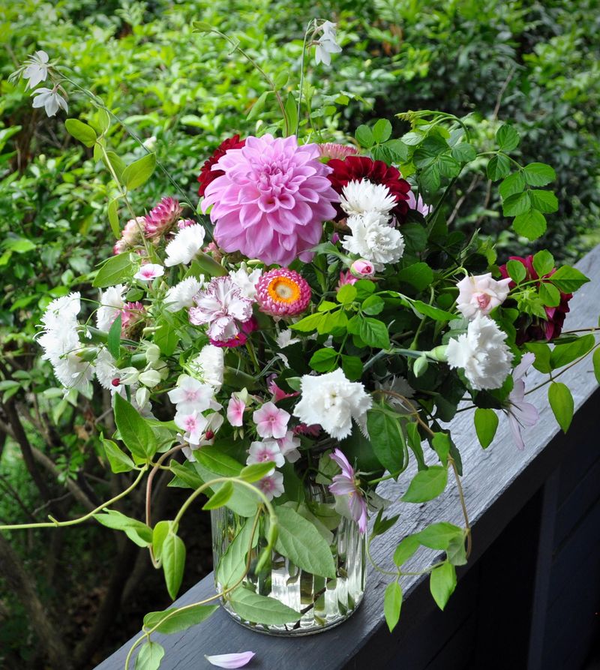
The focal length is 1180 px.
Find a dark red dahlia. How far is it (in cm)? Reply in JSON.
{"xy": [552, 313], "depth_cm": 84.9}
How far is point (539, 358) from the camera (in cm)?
87.3
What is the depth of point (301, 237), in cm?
83.6
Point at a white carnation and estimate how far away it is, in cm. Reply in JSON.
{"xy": [481, 354], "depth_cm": 76.6}
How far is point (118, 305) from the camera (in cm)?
88.8
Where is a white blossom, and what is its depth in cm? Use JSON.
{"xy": [332, 403], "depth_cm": 78.5}
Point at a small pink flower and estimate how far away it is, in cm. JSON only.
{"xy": [519, 403], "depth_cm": 87.2}
